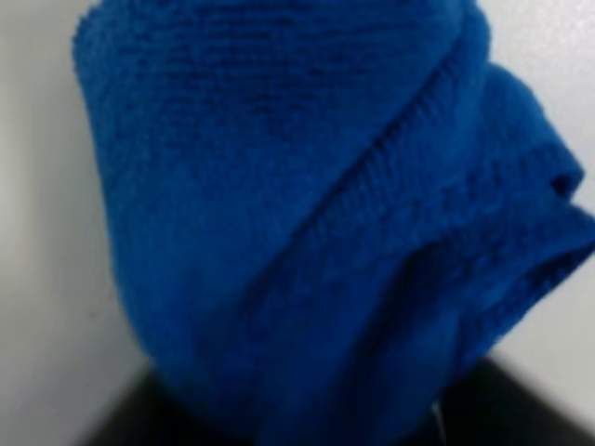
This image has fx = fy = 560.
**Pick the nearer of the spot at (516, 65) and the spot at (554, 386). Reply in plain English.**
Between the spot at (554, 386) and the spot at (516, 65), the nearer to the camera turns out to be the spot at (516, 65).

**Is the spot at (523, 342) or the spot at (40, 344) the nearer one? Reply in plain English.**
Looking at the spot at (523, 342) and the spot at (40, 344), what sits nearer the lens is the spot at (40, 344).

**From this vantage point, how far off is the spot at (548, 84)? Reply in plain English.**
In camera coordinates, the spot at (548, 84) has a depth of 0.142 meters.

